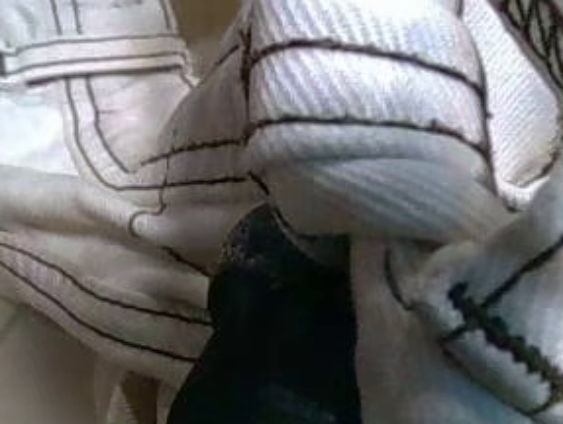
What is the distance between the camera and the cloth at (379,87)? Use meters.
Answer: About 0.059 meters
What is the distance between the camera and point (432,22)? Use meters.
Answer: About 0.062 meters
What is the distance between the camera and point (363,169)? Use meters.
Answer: About 0.059 meters
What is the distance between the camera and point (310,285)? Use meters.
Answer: About 0.068 meters
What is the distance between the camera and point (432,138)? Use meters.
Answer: About 0.059 meters
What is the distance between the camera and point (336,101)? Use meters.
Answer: About 0.058 meters
